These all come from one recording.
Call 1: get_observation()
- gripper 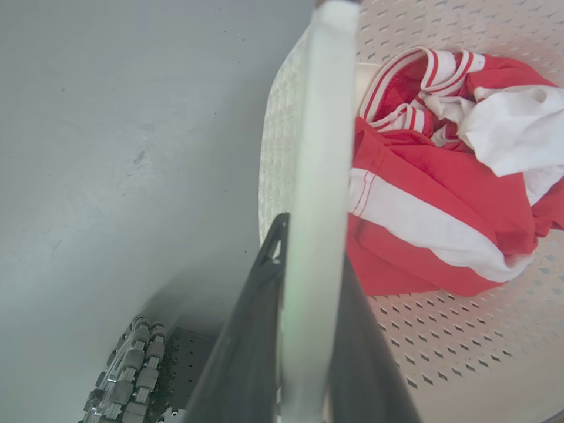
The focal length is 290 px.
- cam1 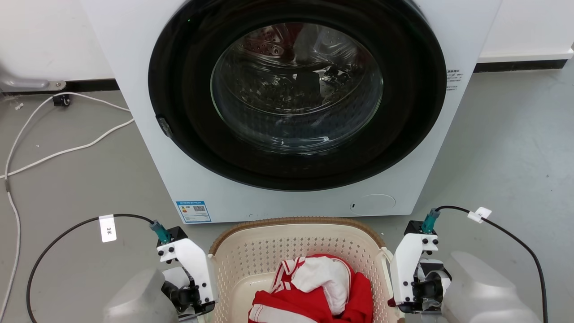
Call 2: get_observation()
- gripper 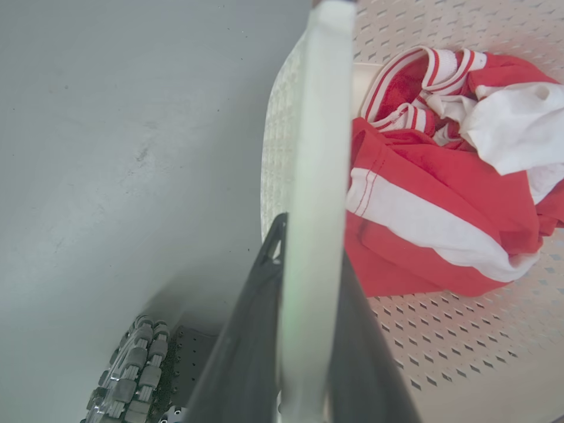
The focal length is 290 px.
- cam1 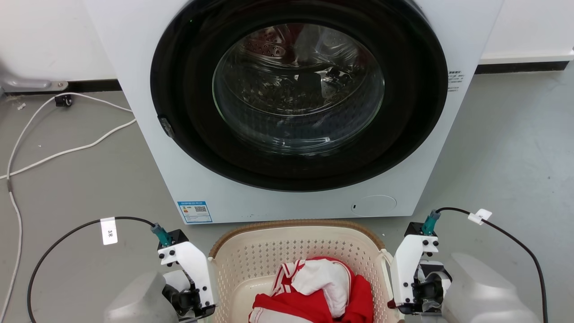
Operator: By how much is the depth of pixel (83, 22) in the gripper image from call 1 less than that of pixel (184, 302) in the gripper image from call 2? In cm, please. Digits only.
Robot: 10.2
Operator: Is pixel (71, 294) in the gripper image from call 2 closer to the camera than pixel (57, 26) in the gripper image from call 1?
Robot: nope
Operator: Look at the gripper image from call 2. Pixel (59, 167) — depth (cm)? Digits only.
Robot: 36.2
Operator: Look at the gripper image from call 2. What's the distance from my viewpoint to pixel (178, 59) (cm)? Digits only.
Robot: 35.5
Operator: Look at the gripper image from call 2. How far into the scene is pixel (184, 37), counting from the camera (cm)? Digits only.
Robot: 35.0
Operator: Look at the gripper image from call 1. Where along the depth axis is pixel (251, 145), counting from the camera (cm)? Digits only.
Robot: 39.3
